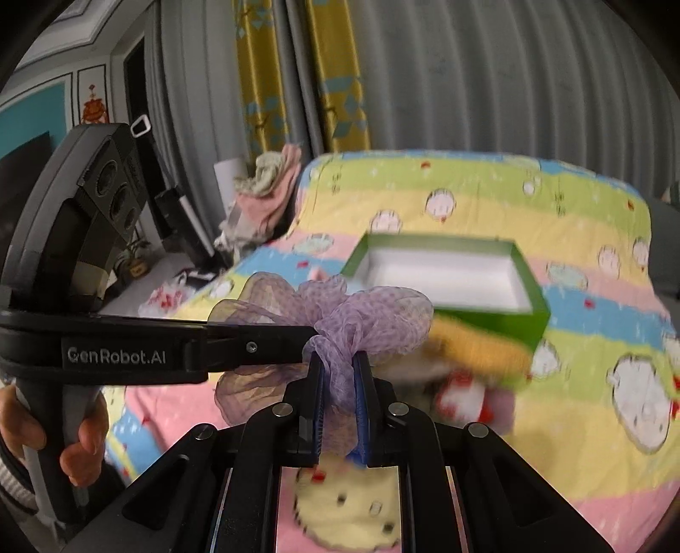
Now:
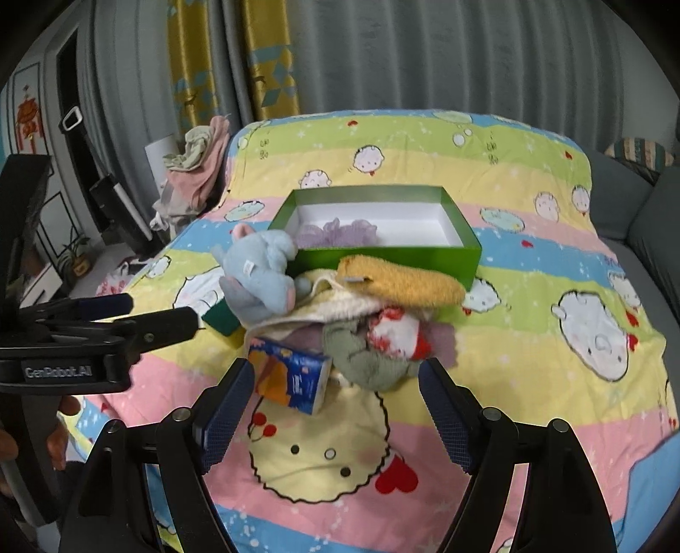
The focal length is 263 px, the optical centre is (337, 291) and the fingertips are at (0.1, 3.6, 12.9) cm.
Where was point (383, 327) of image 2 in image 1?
[452, 393]
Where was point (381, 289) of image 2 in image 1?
[456, 356]
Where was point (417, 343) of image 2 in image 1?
[482, 411]
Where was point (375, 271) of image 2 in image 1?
[452, 337]
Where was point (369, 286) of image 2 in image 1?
[445, 351]
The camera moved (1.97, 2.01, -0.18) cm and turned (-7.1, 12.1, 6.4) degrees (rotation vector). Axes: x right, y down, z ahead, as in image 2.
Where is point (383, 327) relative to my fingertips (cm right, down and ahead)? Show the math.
Match in image 1: (452, 393)
Lens distortion: too large to triangulate
Depth ≈ 20.9 cm
Right of the camera = (x − centre x) × depth / focal length = (383 − 337) × 20.9 / 263 = 3.7 cm
Down from the camera = (y − centre y) × depth / focal length = (327 − 291) × 20.9 / 263 = 2.9 cm
From the fingertips = (right, down, depth) − fingertips = (3.7, 2.9, 20.9) − (0.1, 3.6, 12.9) = (3.6, -0.7, 8.0) cm
Between the fingers? no
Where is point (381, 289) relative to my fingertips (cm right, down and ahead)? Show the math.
Match in image 1: (456, 356)
Lens distortion: too large to triangulate
Depth ≈ 19.1 cm
Right of the camera = (x − centre x) × depth / focal length = (381 − 337) × 19.1 / 263 = 3.2 cm
Down from the camera = (y − centre y) × depth / focal length = (289 − 291) × 19.1 / 263 = -0.1 cm
From the fingertips = (right, down, depth) − fingertips = (3.2, -0.1, 19.1) − (0.1, 3.6, 12.9) = (3.1, -3.7, 6.2) cm
Between the fingers? no
